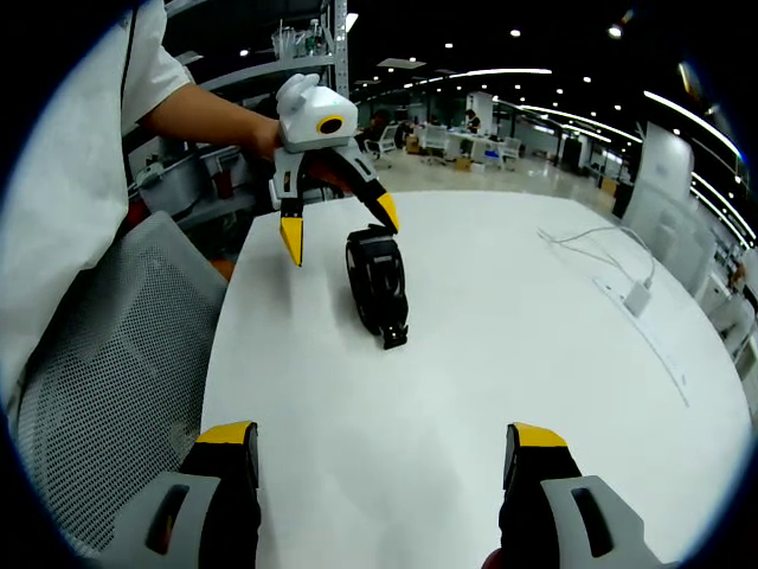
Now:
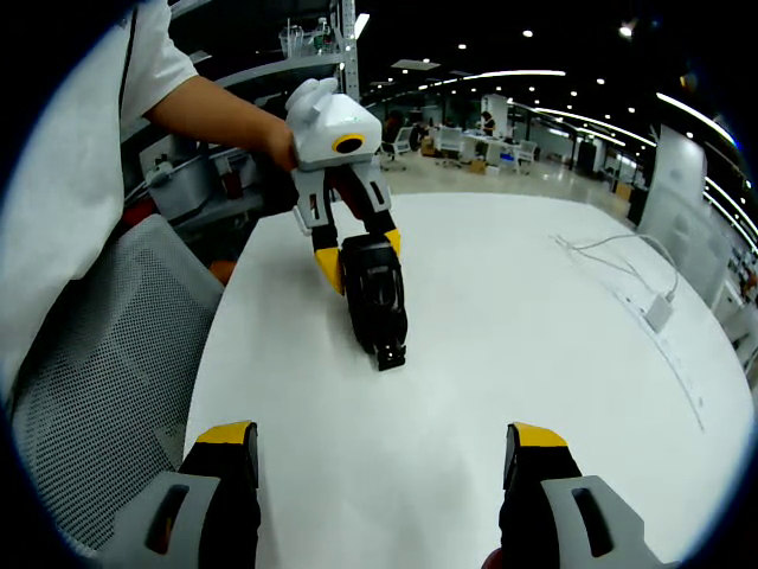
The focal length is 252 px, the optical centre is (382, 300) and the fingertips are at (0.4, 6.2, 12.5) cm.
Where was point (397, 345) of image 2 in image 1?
[400, 326]
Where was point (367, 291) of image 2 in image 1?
[374, 277]
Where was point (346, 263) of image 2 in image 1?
[353, 254]
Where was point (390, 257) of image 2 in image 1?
[392, 248]
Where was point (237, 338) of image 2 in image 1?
[243, 332]
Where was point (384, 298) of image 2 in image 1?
[389, 283]
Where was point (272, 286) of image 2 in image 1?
[276, 279]
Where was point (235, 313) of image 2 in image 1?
[240, 307]
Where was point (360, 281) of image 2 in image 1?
[367, 268]
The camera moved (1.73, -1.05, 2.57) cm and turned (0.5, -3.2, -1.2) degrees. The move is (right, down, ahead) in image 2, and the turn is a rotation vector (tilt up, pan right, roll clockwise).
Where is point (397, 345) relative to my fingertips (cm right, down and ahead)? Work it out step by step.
Same point in image 1: (400, 326)
Lens distortion: small
Corrected for the turn = (400, 326) rotated by (-0.5, 3.2, 1.2) degrees = (414, 329)
Parallax in x = 414 − 397 = 17 px
Pixels from centre = 414 − 382 = 32 px
Depth = (focal length × move right − pixels from centre × move ahead) / parallax = (252 × 1.73 − 32 × 2.57) / 17 = (435.96 − 82.24) / 17 = 353.72 / 17 = 20.8 cm
Right of the camera = (x − centre x) × depth / focal length = (397 − 382) × 20.8 / 252 = 1.2 cm
Down from the camera = (y − centre y) × depth / focal length = (345 − 300) × 20.8 / 252 = 3.7 cm
Offset = (right, down, depth) − fingertips = (1.2, 3.7, 20.8) − (0.4, 6.2, 12.5) = (0.8, -2.5, 8.3) cm
Between the fingers? no
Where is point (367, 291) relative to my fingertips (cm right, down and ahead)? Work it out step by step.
Same point in image 1: (374, 277)
Lens distortion: small
Corrected for the turn = (374, 277) rotated by (-0.5, 3.2, 1.2) degrees = (389, 279)
Parallax in x = 389 − 367 = 22 px
Pixels from centre = 389 − 382 = 7 px
Depth = (focal length × move right − pixels from centre × move ahead) / parallax = (252 × 1.73 − 7 × 2.57) / 22 = (435.96 − 17.99) / 22 = 417.97 / 22 = 19.0 cm
Right of the camera = (x − centre x) × depth / focal length = (367 − 382) × 19.0 / 252 = -1.1 cm
Down from the camera = (y − centre y) × depth / focal length = (291 − 300) × 19.0 / 252 = -0.7 cm
Offset = (right, down, depth) − fingertips = (-1.1, -0.7, 19.0) − (0.4, 6.2, 12.5) = (-1.5, -6.9, 6.5) cm
Between the fingers? no
